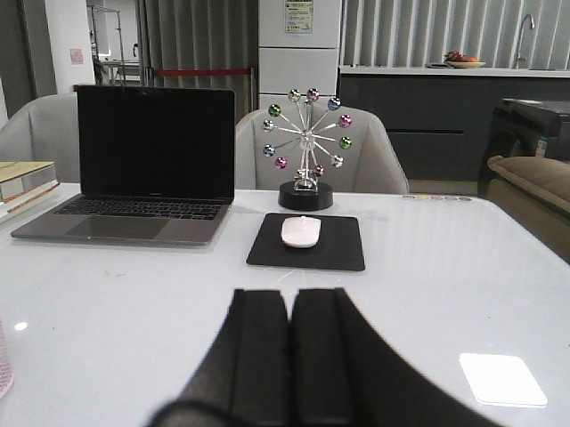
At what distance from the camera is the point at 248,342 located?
9.2 cm

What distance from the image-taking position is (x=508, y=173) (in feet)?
5.05

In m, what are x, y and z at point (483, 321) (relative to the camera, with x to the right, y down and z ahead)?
(0.221, 0.130, 0.487)

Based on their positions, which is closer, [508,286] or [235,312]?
[235,312]

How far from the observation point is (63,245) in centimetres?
65.0

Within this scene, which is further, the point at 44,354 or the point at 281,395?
the point at 44,354

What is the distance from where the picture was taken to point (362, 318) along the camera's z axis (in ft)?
0.34

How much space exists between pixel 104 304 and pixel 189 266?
0.404ft

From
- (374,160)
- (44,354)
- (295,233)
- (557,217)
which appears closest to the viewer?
(44,354)

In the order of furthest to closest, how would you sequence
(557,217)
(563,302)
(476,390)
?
(557,217)
(563,302)
(476,390)

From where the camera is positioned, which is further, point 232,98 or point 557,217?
point 557,217

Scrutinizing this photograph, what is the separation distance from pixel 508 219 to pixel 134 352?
0.67m

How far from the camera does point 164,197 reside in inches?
33.31

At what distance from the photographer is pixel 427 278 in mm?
576

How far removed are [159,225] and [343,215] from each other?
32.0 centimetres

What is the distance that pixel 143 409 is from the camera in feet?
1.18

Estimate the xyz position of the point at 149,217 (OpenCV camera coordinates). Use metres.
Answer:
(-0.224, 0.024, 0.741)

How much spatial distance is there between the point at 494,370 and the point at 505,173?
4.334 feet

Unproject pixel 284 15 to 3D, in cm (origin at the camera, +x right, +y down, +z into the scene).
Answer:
(1.6, -129.5, 303.9)

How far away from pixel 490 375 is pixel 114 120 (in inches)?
28.85

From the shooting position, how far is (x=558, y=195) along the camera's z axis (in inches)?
49.76

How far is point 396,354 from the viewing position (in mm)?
89

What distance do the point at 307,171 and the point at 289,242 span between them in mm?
234
